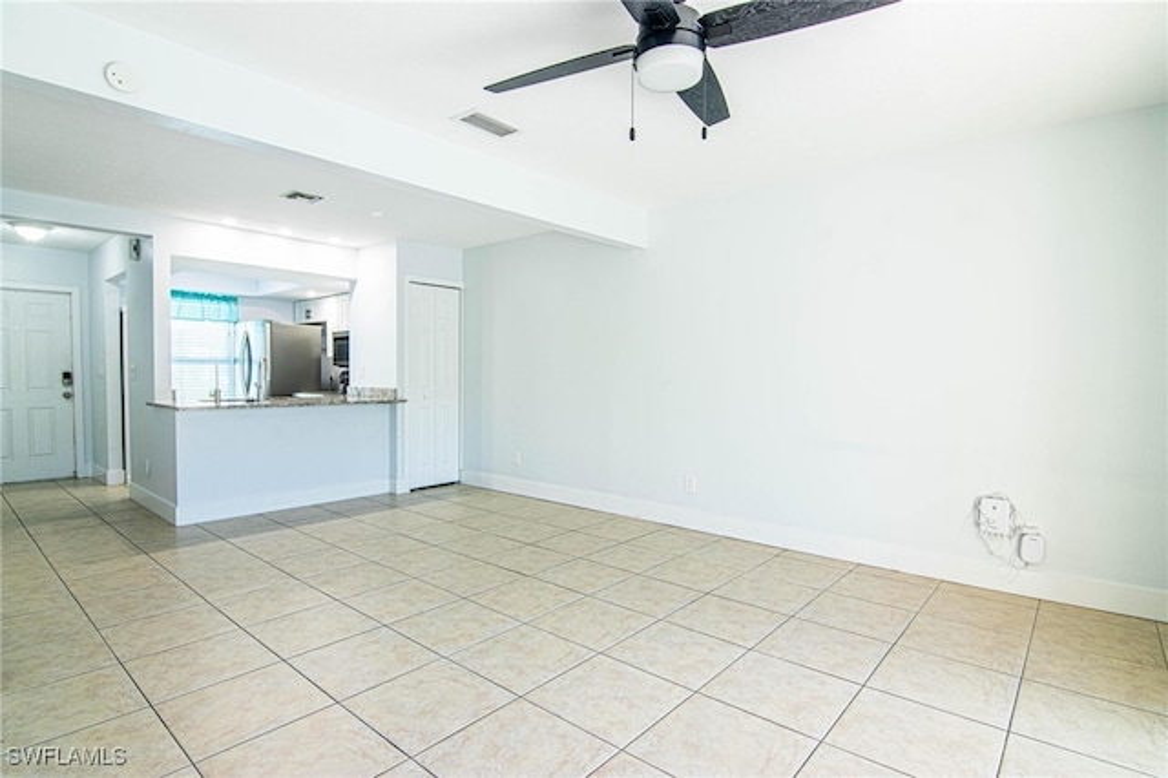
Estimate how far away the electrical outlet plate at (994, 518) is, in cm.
343.9
